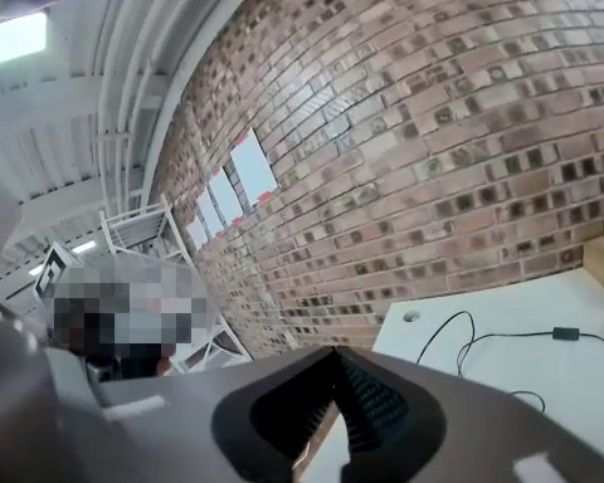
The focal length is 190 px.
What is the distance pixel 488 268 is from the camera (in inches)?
15.44

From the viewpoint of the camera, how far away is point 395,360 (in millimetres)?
78

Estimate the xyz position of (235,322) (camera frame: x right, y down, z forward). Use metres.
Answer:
(-0.621, 0.726, 1.651)

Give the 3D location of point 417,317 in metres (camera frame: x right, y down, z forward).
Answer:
(0.347, 0.235, 0.487)

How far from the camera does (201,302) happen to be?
87.41 inches

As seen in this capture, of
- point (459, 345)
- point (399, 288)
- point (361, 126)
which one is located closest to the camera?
point (459, 345)

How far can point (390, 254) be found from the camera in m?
0.585

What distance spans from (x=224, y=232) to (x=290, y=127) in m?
0.766

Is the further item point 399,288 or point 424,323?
point 399,288

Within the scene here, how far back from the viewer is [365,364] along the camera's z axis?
0.077 meters

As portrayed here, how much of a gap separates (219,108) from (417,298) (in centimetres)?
126.6

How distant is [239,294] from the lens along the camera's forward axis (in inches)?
53.93

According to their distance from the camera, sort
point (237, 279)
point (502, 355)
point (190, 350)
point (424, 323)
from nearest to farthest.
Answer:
1. point (502, 355)
2. point (424, 323)
3. point (237, 279)
4. point (190, 350)

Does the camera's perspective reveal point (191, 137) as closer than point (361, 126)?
No

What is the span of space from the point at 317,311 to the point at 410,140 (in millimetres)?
819

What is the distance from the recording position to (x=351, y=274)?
0.711 metres

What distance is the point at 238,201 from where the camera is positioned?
99.4 centimetres

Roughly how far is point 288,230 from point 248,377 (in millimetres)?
778

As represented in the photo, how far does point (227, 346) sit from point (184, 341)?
628 millimetres

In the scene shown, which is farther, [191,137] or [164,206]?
[164,206]

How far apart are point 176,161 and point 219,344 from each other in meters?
2.271

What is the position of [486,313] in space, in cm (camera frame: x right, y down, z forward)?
(47.5, 18.8, 33.4)

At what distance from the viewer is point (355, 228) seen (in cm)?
63.8
